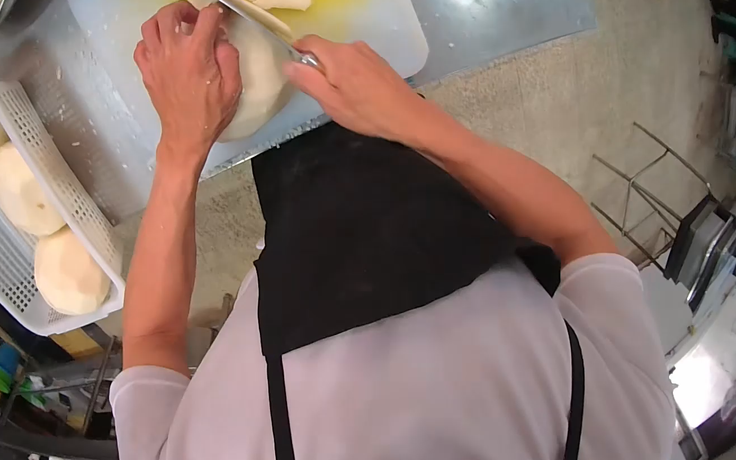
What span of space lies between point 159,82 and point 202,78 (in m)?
0.04

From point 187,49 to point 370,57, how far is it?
0.524 ft

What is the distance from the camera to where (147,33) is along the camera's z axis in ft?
0.74

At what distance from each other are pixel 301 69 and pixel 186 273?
0.24 meters

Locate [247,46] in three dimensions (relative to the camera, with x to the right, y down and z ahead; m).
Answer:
(-0.111, -0.174, 0.281)

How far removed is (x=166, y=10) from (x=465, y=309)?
32.7 centimetres

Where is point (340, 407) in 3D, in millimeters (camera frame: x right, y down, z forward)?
(-12, 96, 171)

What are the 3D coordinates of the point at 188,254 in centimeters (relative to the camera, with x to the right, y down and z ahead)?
(-18.4, 2.8, 32.5)

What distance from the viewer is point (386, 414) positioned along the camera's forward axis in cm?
16.4

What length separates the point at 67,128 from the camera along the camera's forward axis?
0.36 meters

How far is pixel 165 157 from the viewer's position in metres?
0.28

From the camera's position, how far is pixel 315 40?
0.918 feet

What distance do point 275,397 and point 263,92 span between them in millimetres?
269

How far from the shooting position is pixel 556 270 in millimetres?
220

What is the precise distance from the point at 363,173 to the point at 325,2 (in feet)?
0.69

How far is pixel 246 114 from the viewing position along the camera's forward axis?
1.041 ft

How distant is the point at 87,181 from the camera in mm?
423

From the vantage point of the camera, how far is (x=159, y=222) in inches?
11.28

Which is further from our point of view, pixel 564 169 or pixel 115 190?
pixel 564 169
